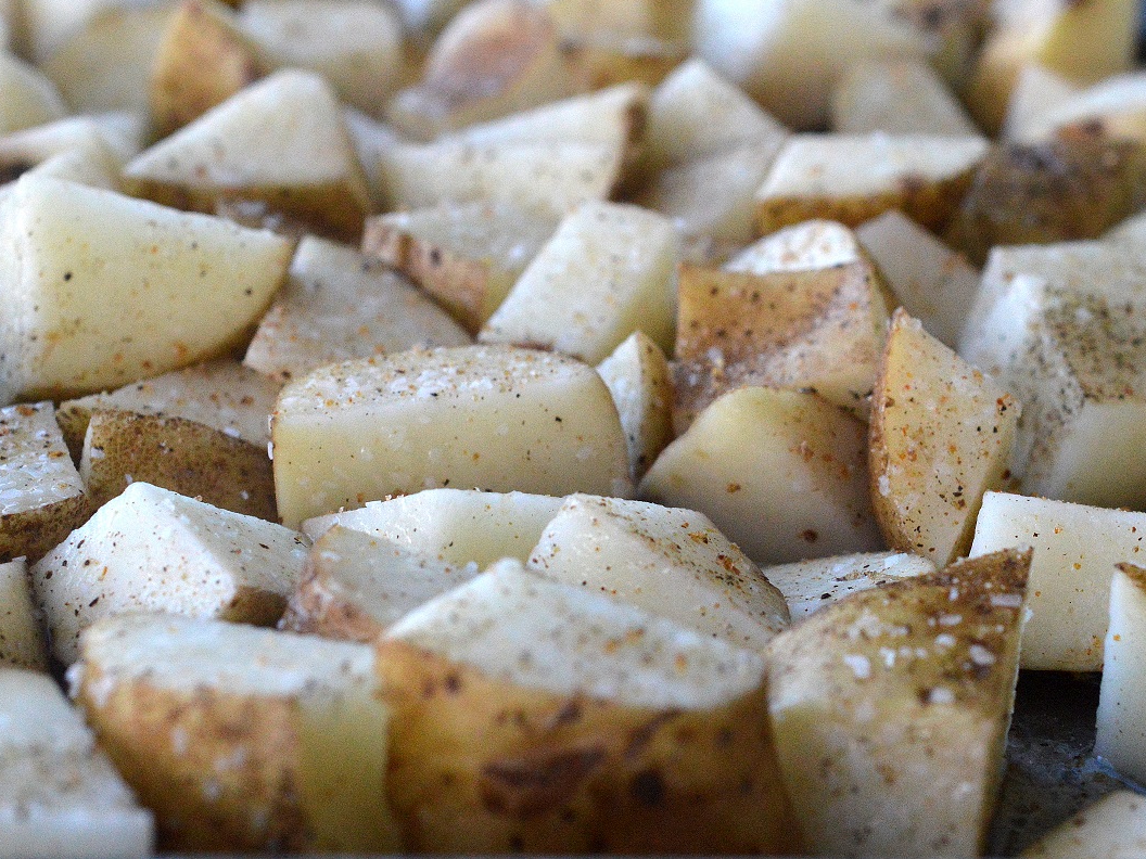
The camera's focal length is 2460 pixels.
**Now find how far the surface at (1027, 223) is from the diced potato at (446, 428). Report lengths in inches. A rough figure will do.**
That's roughly 3 inches.

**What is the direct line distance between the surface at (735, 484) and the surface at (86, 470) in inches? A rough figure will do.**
2 inches or so.

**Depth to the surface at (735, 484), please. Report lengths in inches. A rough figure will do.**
It's 8 inches away.

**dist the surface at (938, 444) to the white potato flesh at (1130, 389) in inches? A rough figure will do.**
Best guess: 1 inch.

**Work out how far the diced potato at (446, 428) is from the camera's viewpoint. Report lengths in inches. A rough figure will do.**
Roughly 8 inches from the viewpoint.

